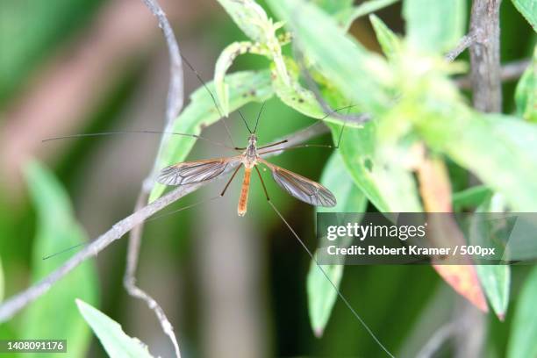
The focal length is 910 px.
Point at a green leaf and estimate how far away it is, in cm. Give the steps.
Location: (333, 271)
Opposite edges: (316, 334), (339, 153)
Size in the image = sqrt((339 - 316)^2 + (334 - 153)^2) = 182 px
Real size ≈ 3.7 cm
Depth = focal length * real size / size in the image = 910 * 3.7 / 182 = 18.5 cm
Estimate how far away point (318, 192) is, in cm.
18.0
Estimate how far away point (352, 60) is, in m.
0.128
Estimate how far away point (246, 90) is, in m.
0.173
